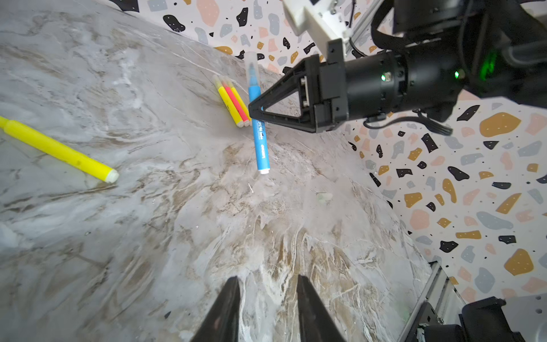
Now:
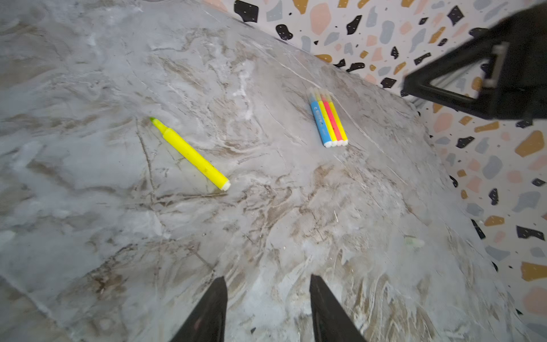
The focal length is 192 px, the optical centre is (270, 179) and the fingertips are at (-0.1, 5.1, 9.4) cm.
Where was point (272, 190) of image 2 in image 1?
[176, 175]
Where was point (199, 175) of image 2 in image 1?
[72, 170]
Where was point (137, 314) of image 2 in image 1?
out of view
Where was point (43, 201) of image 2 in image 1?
out of view
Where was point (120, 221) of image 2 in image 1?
out of view
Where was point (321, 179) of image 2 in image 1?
[232, 157]
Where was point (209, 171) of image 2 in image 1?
[85, 164]
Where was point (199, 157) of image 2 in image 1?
[68, 151]
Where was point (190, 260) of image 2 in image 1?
[69, 265]
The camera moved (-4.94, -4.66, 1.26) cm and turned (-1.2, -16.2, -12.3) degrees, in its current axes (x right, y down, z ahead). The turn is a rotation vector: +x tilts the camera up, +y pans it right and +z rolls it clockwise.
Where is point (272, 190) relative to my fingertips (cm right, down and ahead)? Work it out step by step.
Same point in image 1: (176, 175)
Lens distortion: small
With the camera's turn undone = (176, 175) rotated by (1.2, 16.2, 12.3) degrees = (239, 159)
Shift in x = 239 - 272 = -33 px
Pixels from centre = 239 - 270 = -31 px
Depth = (focal length * move right - pixels from centre * move ahead) / shift = (192 * (-4.94) - (-31) * 1.26) / (-33) = (-948.48 - (-39.06)) / (-33) = -909.42 / (-33) = 27.6 cm
Right of the camera = (x - centre x) * depth / focal length = (272 - 270) * 27.6 / 192 = 0.3 cm
Down from the camera = (y - centre y) * depth / focal length = (190 - 179) * 27.6 / 192 = 1.6 cm
From the fingertips = (right, down, depth) - fingertips = (0.3, 1.6, 27.6) - (-0.1, 5.1, 9.4) = (0.4, -3.5, 18.2) cm
Between the fingers? no
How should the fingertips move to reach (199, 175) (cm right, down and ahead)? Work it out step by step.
Same point in image 1: (72, 170)
Lens distortion: small
With the camera's turn undone = (72, 170) rotated by (1.2, 16.2, 12.3) degrees = (165, 139)
Shift in y = 139 - 175 = -36 px
Pixels from centre = 139 - 179 = -40 px
Depth = (focal length * move down - pixels from centre * move ahead) / shift = (192 * (-4.66) - (-40) * 1.26) / (-36) = (-894.72 - (-50.4)) / (-36) = -844.32 / (-36) = 23.5 cm
Right of the camera = (x - centre x) * depth / focal length = (199 - 270) * 23.5 / 192 = -8.7 cm
Down from the camera = (y - centre y) * depth / focal length = (175 - 179) * 23.5 / 192 = -0.5 cm
From the fingertips = (right, down, depth) - fingertips = (-8.7, -0.5, 23.5) - (-0.1, 5.1, 9.4) = (-8.6, -5.6, 14.1) cm
Between the fingers? no
